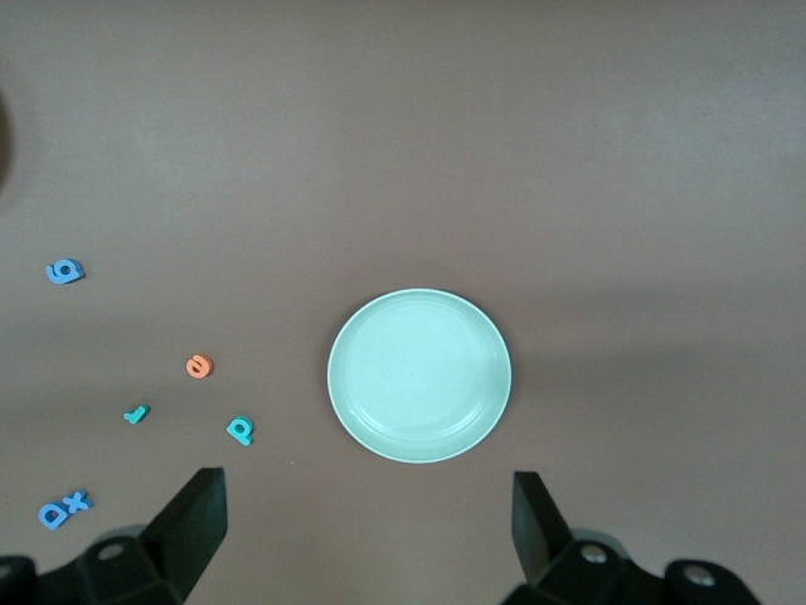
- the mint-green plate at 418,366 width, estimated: 0.199 m
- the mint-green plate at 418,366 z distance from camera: 0.546 m
